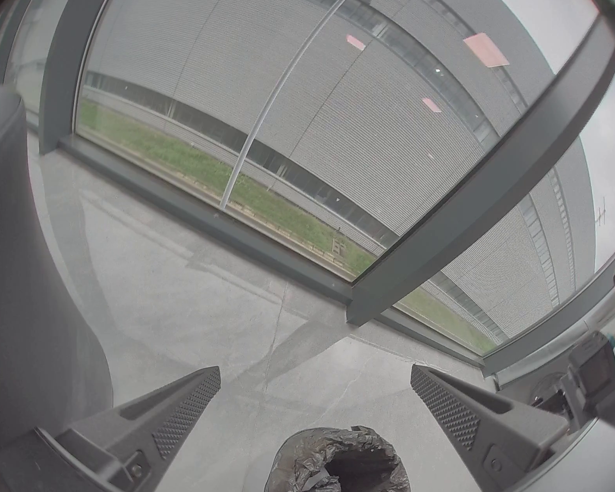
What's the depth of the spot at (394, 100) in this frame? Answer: 44.3 cm
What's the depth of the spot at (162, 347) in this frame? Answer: 35.5 cm
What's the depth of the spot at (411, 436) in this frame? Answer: 47.1 cm
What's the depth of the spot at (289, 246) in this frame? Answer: 75.2 cm
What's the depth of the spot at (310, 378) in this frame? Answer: 49.0 cm
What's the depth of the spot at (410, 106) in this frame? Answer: 44.3 cm
